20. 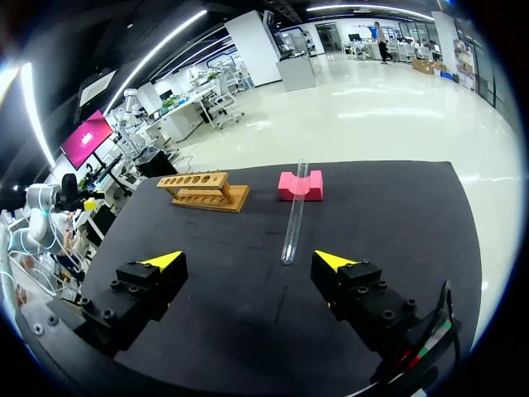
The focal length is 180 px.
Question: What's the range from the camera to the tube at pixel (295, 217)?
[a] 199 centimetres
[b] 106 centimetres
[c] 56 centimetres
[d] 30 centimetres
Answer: [d] 30 centimetres

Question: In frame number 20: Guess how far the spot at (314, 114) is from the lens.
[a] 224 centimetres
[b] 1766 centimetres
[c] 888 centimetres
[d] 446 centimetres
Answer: [a] 224 centimetres

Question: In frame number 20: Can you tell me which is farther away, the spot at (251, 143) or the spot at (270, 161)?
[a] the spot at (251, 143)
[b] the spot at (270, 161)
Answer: [a] the spot at (251, 143)

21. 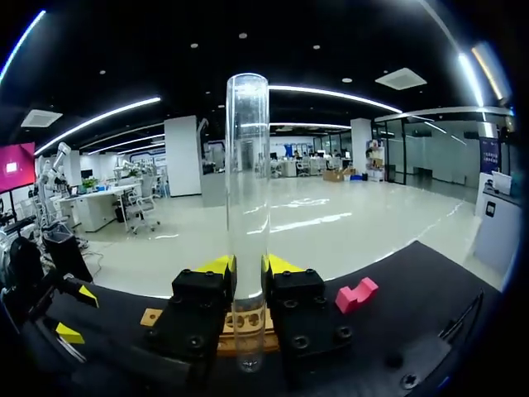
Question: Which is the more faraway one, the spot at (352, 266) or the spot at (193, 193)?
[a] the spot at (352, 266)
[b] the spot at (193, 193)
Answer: [b] the spot at (193, 193)

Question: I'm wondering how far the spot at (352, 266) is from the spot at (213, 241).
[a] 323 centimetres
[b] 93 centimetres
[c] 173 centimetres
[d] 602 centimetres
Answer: [c] 173 centimetres

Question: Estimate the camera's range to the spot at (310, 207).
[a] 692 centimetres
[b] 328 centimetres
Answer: [b] 328 centimetres

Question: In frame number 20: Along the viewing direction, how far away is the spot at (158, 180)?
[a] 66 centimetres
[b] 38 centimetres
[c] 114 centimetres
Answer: [a] 66 centimetres

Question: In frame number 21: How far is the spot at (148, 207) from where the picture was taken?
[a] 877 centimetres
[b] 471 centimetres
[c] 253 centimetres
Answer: [c] 253 centimetres

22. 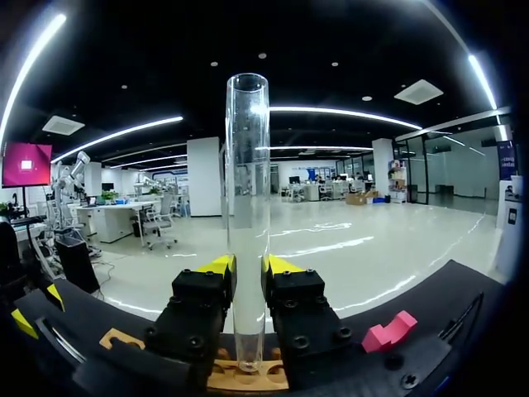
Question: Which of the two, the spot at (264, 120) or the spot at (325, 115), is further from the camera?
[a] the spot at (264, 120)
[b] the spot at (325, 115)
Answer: [b] the spot at (325, 115)

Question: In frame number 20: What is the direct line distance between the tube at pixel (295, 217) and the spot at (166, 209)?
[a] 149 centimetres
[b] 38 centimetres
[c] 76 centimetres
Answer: [b] 38 centimetres

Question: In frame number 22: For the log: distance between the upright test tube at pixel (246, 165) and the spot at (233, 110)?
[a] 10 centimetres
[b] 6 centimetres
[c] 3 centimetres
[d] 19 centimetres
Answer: [c] 3 centimetres

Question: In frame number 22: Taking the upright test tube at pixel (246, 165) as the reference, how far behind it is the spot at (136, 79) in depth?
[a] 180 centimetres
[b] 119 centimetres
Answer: [a] 180 centimetres

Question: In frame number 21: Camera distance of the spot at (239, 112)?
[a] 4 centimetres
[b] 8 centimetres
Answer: [b] 8 centimetres

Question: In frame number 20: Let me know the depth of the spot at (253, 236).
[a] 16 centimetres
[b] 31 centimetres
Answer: [b] 31 centimetres

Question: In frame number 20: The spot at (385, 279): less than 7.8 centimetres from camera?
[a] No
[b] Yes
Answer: [a] No

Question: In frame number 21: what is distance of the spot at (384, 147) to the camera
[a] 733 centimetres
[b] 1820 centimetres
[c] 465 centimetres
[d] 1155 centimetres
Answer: [c] 465 centimetres

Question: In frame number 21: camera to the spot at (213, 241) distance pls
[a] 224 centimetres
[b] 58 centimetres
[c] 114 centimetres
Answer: [a] 224 centimetres

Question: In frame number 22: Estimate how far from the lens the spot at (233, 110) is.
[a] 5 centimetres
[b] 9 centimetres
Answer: [b] 9 centimetres

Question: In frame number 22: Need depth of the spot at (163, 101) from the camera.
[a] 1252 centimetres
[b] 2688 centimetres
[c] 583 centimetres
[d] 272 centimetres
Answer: [d] 272 centimetres

